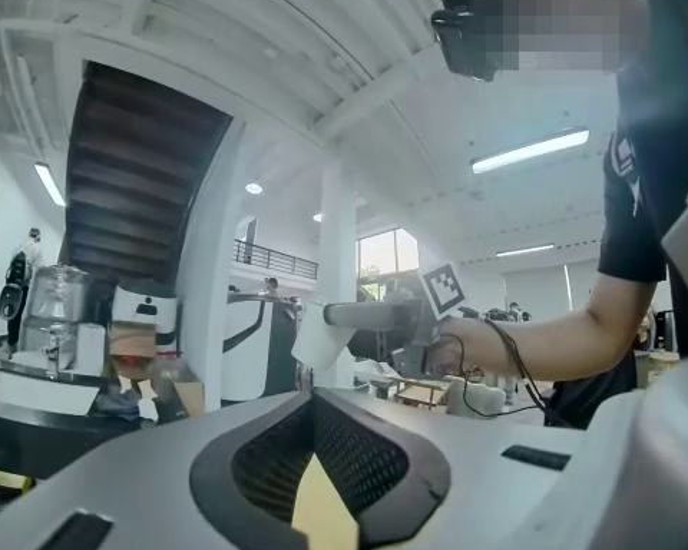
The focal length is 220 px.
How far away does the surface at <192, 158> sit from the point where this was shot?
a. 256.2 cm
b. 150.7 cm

b.

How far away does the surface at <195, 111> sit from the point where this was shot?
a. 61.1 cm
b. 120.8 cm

b.

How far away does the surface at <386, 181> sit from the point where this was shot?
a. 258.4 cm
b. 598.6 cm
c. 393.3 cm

a.

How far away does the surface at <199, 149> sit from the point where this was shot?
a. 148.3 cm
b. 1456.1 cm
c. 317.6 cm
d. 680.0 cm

a.

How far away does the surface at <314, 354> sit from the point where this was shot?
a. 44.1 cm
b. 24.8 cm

b.

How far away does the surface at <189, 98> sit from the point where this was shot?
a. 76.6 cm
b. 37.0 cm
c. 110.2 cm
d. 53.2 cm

c.

